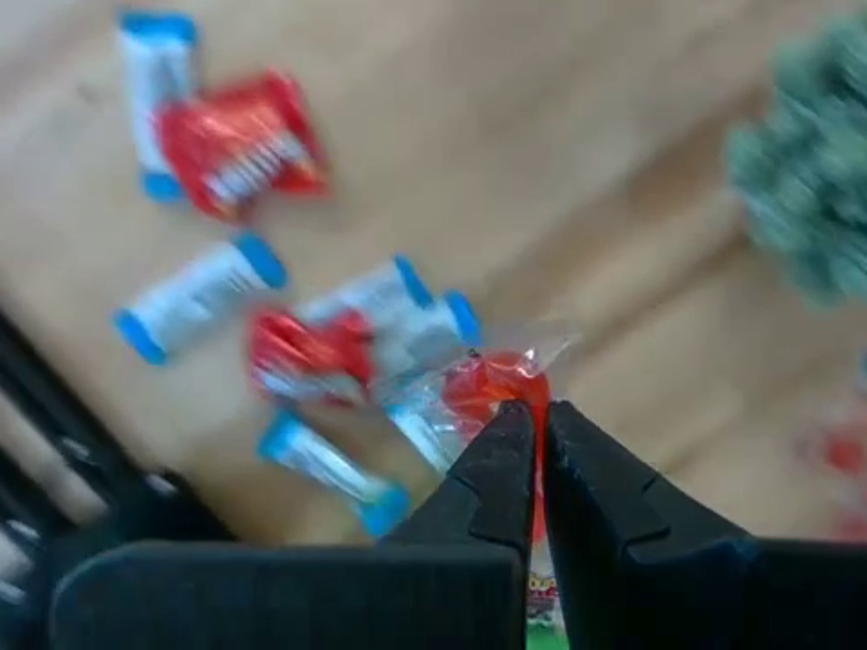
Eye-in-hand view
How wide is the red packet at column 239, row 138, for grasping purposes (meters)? 0.078 meters
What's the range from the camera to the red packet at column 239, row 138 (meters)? 0.320 meters
